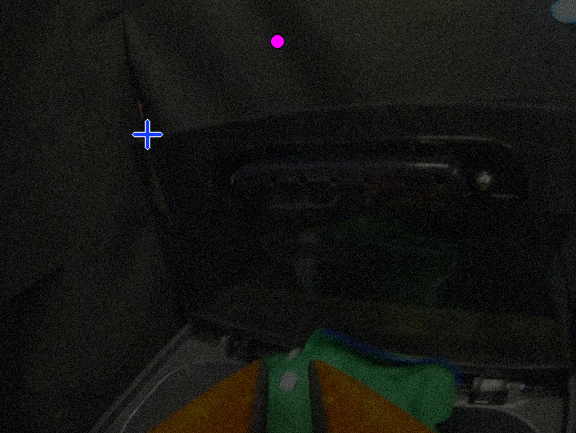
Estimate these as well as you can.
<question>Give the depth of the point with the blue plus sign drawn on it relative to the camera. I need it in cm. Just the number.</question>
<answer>68.3</answer>
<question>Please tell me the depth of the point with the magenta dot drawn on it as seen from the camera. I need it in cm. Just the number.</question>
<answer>60.6</answer>
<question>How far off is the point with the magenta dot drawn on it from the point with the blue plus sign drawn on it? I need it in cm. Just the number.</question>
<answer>34.2</answer>
